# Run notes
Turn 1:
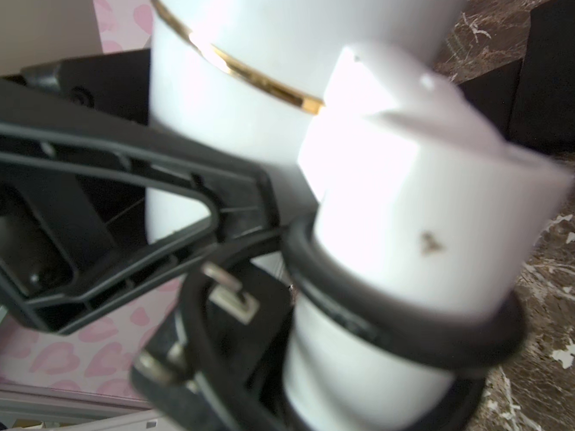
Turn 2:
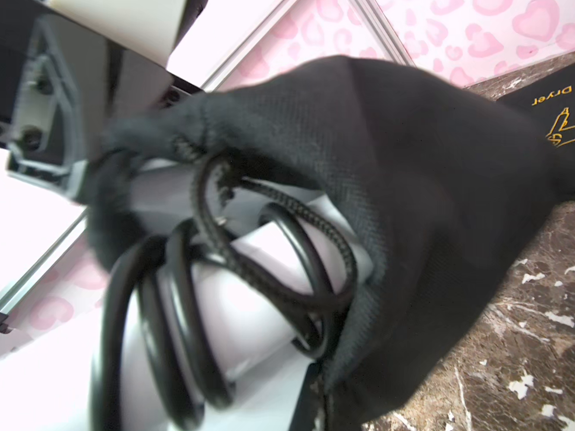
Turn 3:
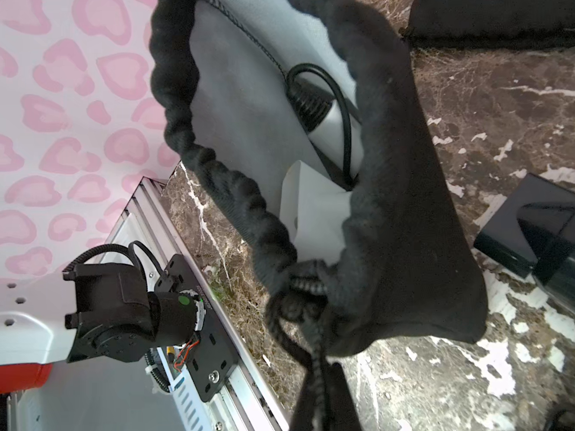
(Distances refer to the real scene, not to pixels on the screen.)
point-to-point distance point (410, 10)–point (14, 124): 22.5 in
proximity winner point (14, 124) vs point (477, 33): Point (477, 33)
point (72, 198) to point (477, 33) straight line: 26.1 in
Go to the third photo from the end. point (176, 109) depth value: 2.7 in
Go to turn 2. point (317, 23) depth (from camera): 25.9 in
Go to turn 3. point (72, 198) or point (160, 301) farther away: Point (72, 198)
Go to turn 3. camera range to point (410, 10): 12.3 in
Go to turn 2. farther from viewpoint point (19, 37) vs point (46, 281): Point (46, 281)
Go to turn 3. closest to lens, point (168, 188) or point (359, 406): Point (359, 406)
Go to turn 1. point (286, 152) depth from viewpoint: 2.5 in
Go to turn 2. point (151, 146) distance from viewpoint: 3.4 in
